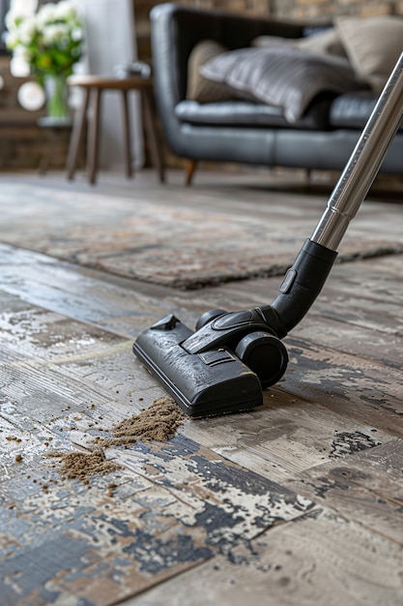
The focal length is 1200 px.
Q1. How long do you think the gray throw pillow seen at (281, 75) is? (in m)
A1. 0.47

Q2. The glass vase — how wide is it in reality? (in m)
A2. 0.08

Q3. Distance of the vacuum nozzle from the lens? (in m)
A3. 1.89

Q4. dist the glass vase seen at (56, 96) to the beige throw pillow seen at (306, 44)? (in m)
A4. 1.23

